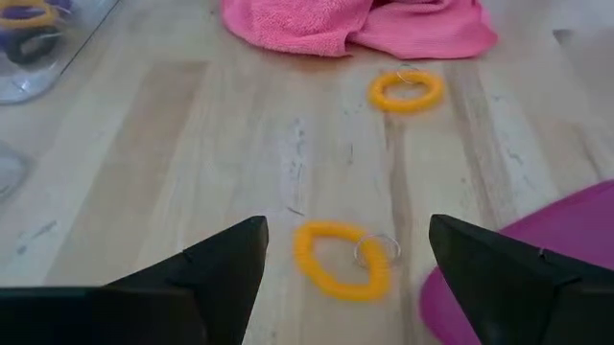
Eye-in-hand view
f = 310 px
Prompt: Please tell me whether pixel x=474, y=210 or pixel x=240, y=228 is farther from the camera.
Response: Pixel x=474, y=210

Prompt: the camera and pixel x=253, y=168 less than 4 in apart? Return a boolean.
Response: False

Prompt: Pixel x=360, y=174: more than 7 in from the lens or not? Return a boolean.
Response: True

Prompt: I'd like the distance from the camera to pixel x=166, y=75. (Unit: inches)
Response: 12.0 in

Prompt: Give me the direct distance from pixel x=423, y=128 to pixel x=474, y=210. (Unit: inches)
Response: 3.1 in

Prompt: What's the camera depth reading for pixel x=280, y=175, in inches?
Response: 9.3 in

Prompt: Pixel x=423, y=128 — depth, in inches?
Response: 10.3 in

